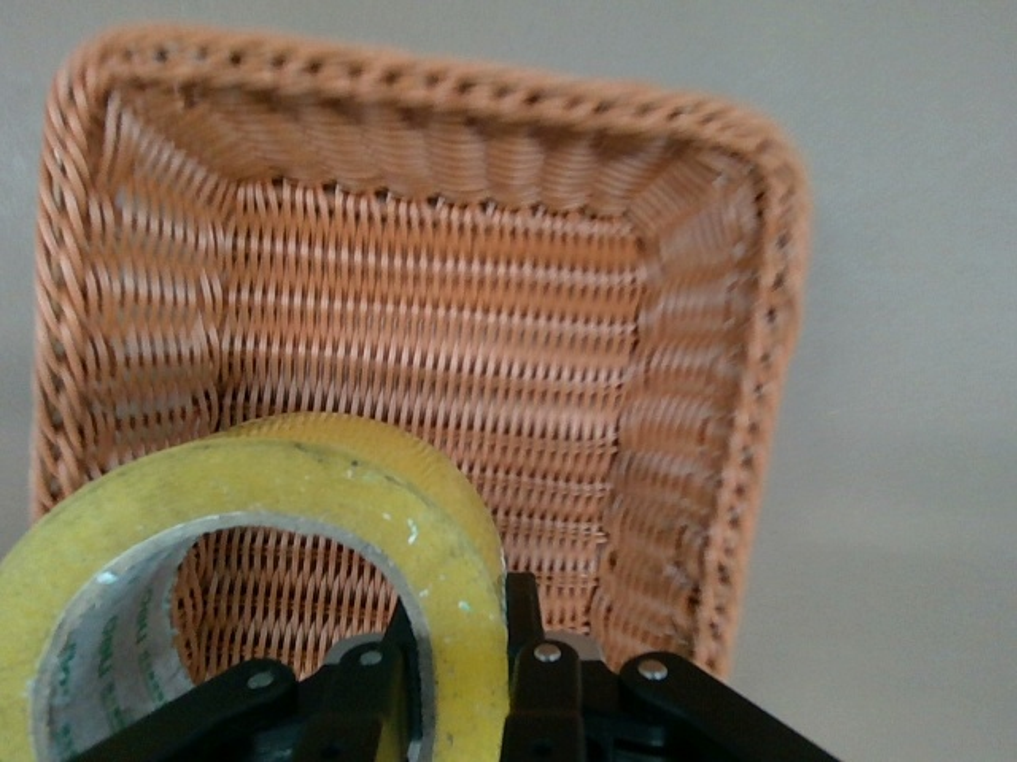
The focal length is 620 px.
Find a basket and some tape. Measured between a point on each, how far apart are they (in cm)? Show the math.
Basket: pixel (534, 270), depth ~ 25.2 cm
Tape: pixel (89, 659), depth ~ 12.6 cm
Difference in the image plane ~ 14.2 cm
Depth difference = 25.2 - 12.6 = 12.6 cm
Distance = sqrt(difference in the image plane**2 + depth difference**2) = sqrt(14.2**2 + 12.6**2) = 19.0 cm
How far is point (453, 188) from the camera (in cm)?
23.8
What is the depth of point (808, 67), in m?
0.252
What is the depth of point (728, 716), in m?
0.097
